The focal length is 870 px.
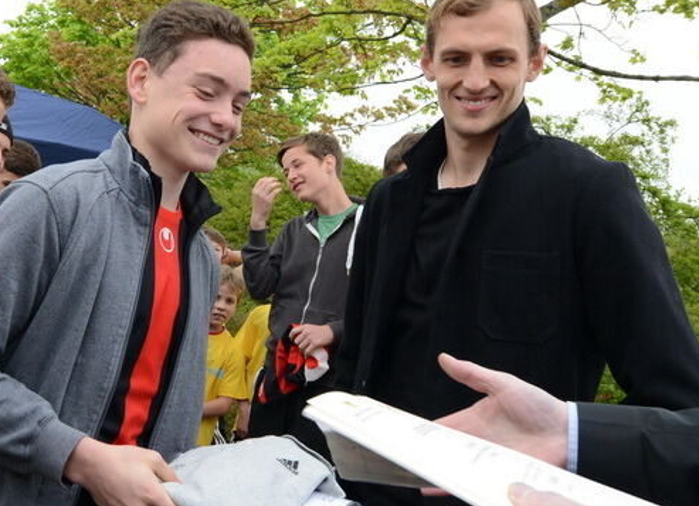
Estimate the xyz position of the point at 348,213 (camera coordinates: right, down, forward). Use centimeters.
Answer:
(-2, -25, 544)

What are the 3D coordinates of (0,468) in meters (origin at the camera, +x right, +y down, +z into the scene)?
(-0.84, 0.52, 2.04)

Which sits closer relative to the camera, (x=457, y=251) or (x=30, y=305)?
(x=30, y=305)

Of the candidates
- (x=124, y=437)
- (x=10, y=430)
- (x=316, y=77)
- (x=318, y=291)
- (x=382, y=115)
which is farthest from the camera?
(x=382, y=115)

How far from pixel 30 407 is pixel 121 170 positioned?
0.68m

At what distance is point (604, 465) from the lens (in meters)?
1.74

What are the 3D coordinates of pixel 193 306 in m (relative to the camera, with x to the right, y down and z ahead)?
(-0.43, 0.15, 2.39)

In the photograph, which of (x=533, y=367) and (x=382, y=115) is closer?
(x=533, y=367)

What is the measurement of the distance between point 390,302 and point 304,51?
31.8 feet

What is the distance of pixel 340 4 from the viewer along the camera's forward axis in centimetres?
768

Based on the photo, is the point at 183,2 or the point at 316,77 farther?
the point at 316,77

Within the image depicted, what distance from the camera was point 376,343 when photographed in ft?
8.46

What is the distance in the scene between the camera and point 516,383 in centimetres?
182

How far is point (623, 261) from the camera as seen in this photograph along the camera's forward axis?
2252mm

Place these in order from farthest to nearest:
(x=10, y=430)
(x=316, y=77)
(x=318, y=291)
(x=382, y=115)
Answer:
1. (x=382, y=115)
2. (x=316, y=77)
3. (x=318, y=291)
4. (x=10, y=430)

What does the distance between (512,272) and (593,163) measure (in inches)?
14.2

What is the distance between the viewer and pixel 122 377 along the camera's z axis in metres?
2.19

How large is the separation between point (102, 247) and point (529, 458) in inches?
45.9

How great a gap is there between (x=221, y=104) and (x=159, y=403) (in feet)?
2.77

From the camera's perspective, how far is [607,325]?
7.52ft

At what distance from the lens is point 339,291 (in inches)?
203

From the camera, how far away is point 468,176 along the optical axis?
8.75 feet

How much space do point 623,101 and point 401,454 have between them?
7.65 m
